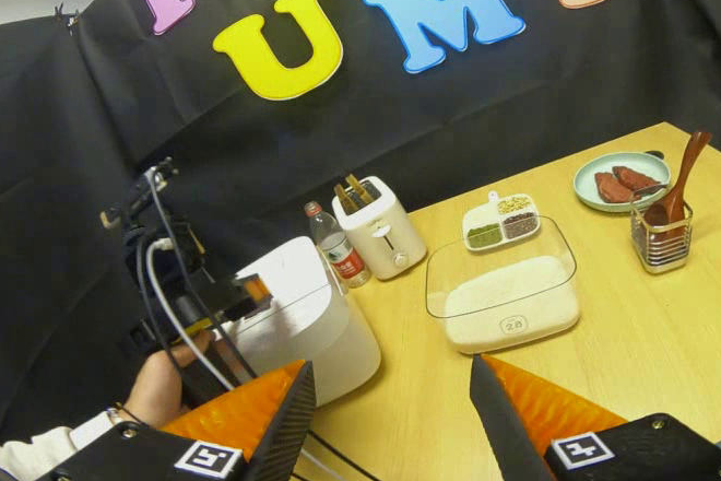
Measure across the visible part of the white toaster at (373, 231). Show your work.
True span ≈ 12.5 cm
Endpoints: (353, 244), (406, 212)
Span in the image = √((406 - 353)² + (244 - 212)²) = 62 px
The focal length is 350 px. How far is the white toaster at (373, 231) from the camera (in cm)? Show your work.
Distance = focal length × true span / span in the image = 350 × 12.5 / 62 = 70.6 cm
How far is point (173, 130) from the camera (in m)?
0.860
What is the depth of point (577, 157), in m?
0.755
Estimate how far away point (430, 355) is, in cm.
49.2
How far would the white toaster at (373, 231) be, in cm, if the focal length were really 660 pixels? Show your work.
Distance = focal length × true span / span in the image = 660 × 12.5 / 62 = 133.1 cm
